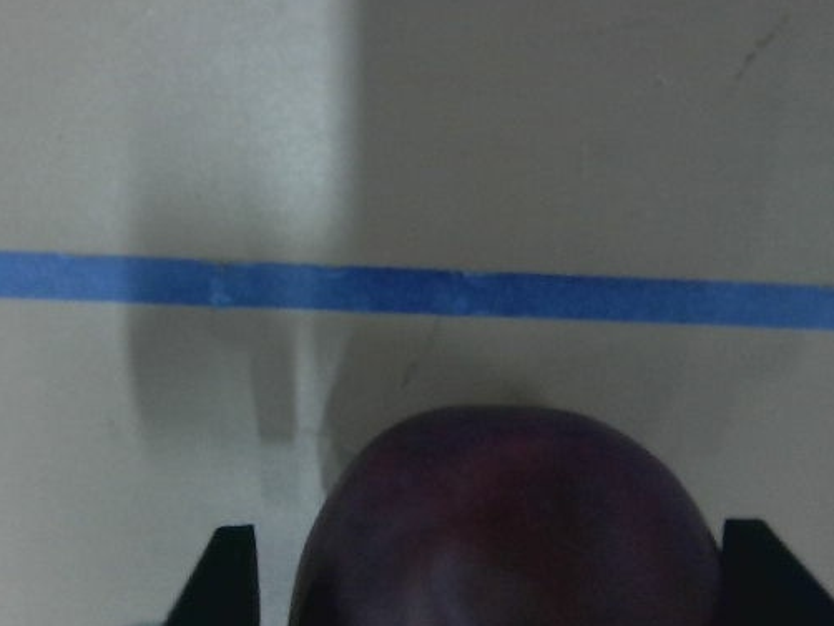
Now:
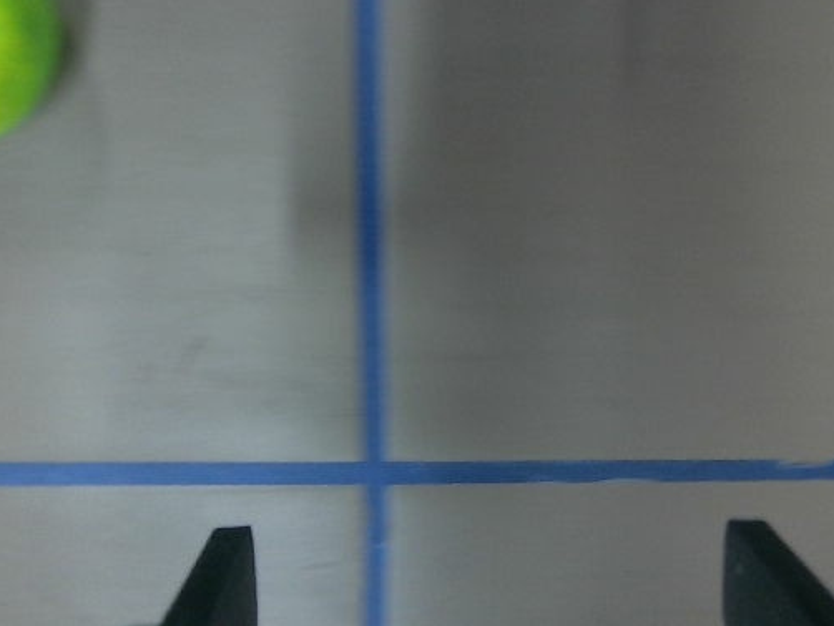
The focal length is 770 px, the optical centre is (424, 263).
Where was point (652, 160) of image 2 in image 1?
out of view
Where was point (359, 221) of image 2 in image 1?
out of view
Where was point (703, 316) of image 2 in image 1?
out of view
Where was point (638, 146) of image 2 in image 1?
out of view
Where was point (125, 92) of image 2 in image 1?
out of view
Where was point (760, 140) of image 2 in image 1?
out of view
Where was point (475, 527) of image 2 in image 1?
out of view
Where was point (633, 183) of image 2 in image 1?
out of view
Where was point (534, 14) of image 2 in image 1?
out of view
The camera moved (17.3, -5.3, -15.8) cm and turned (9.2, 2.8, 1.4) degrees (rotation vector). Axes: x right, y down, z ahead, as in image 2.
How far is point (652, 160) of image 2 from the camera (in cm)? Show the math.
In image 1: out of view, so can't triangulate
Depth by eye ≈ 31.0 cm
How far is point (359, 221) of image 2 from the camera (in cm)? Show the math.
In image 1: out of view, so can't triangulate
Depth by eye ≈ 30.1 cm
